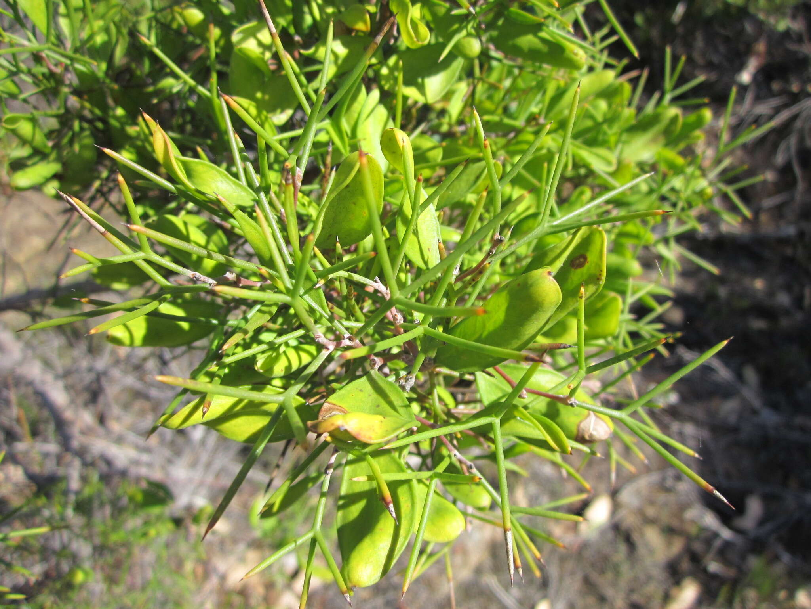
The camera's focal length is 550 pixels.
(1) Could you check which is nearer to the camera, the surface at (x=253, y=80) or the surface at (x=385, y=520)?
Solution: surface at (x=385, y=520)
(2) Report the depth value at the flat broad leaf located at (x=373, y=520). (Unit: centimeters)
Solution: 10.2
(3) Give the depth of the surface at (x=547, y=38) relative to the camera. (Unit: centimeters)
Solution: 12.3
(4) How much is the distance from the surface at (x=547, y=38) to the flat broad leaf located at (x=373, y=520), in centimeters?
Solution: 10.8
